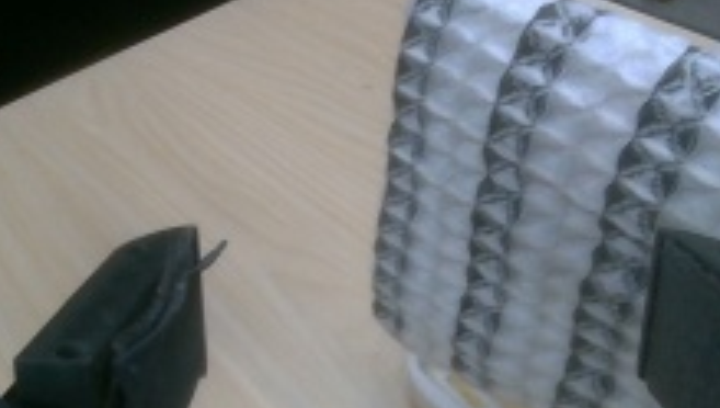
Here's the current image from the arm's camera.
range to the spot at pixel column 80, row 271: 40.1 centimetres
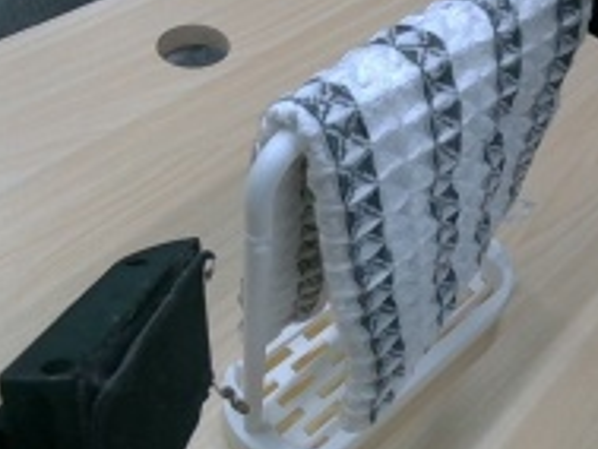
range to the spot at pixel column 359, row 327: 19.7 centimetres
